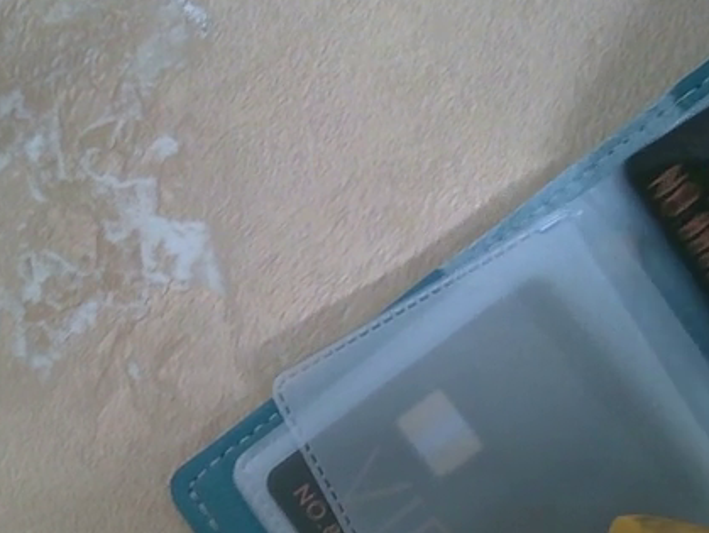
- Work out how far the spot at [364, 210] is from the camera's viewpoint. Reply in plain English.
- Looking through the camera, the spot at [364, 210] is about 11.4cm away.
- Work out how far the spot at [566, 78] is from the camera's viewpoint. Reply in plain English.
- Looking through the camera, the spot at [566, 78] is about 11.4cm away.
- Work out how far the spot at [500, 19] is from the camera's viewpoint. Reply in plain English.
- Looking through the camera, the spot at [500, 19] is about 11.6cm away.
- Work out how far the spot at [317, 278] is from the camera's viewpoint. Reply in plain English.
- Looking through the camera, the spot at [317, 278] is about 11.3cm away.
- Work out how far the spot at [56, 90] is from the camera's viewpoint. Reply in plain English.
- Looking through the camera, the spot at [56, 90] is about 11.9cm away.
